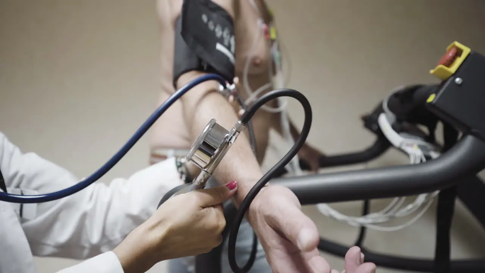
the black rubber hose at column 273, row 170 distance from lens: 20.6 inches
